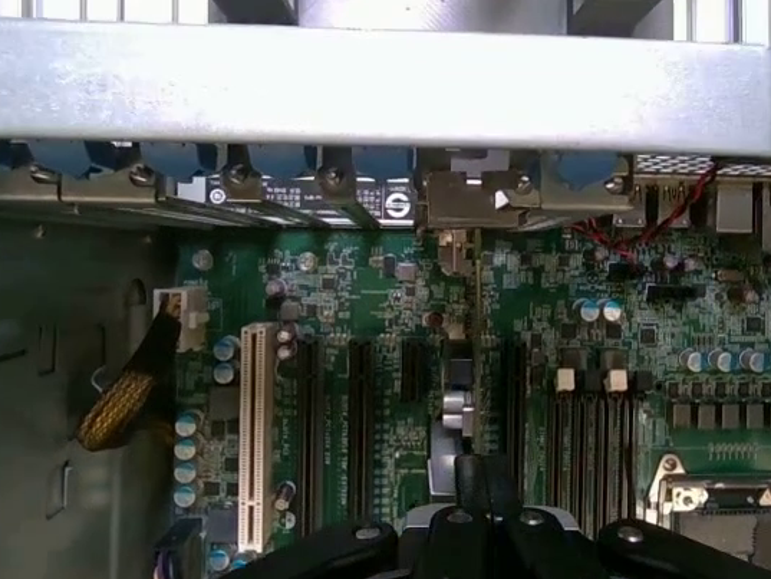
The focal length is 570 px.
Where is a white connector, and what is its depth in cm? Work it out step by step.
Position in the image: (257, 336)
Endpoints: (255, 550), (258, 323)
Span in the image = sqrt((258 - 255)^2 + (550 - 323)^2) = 227 px
Physical span: about 8.6 cm
Depth = focal length * physical span / span in the image = 570 * 8.6 / 227 = 21.6 cm
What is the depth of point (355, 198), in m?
0.126
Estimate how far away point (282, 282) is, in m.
0.229
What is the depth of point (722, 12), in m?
0.264
